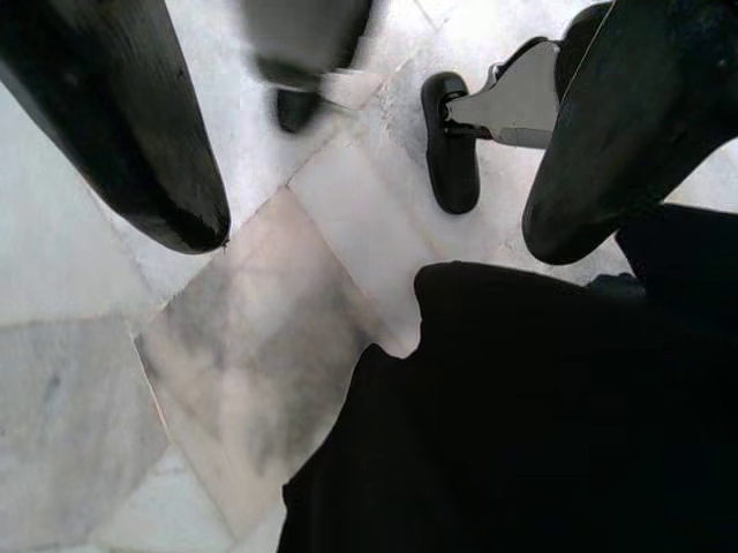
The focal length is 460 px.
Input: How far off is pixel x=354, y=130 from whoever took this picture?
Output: ~60.3 cm
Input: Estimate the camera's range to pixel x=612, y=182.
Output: ~7.1 cm
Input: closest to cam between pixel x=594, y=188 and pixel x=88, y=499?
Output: Pixel x=594, y=188
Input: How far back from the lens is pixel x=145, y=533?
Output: ~64.3 cm
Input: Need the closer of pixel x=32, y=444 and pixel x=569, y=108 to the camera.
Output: Pixel x=569, y=108
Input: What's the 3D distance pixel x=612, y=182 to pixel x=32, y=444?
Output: ~76.4 cm
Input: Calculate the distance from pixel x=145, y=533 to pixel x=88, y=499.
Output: ~9.2 cm
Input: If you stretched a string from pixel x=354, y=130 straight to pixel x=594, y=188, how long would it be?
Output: ~56.3 cm
